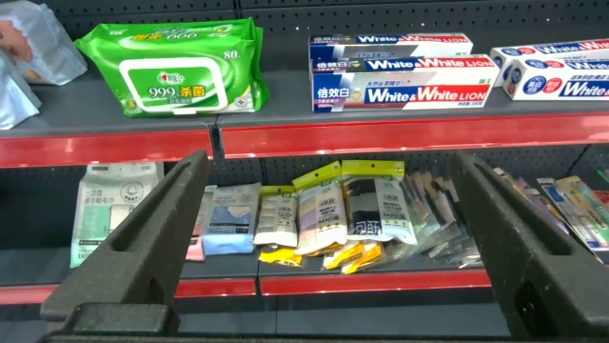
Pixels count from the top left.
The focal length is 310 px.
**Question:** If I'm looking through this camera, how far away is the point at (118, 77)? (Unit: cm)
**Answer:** About 38 centimetres

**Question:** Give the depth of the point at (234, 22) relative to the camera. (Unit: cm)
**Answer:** About 39 centimetres

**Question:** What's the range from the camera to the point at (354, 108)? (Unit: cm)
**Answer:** About 41 centimetres

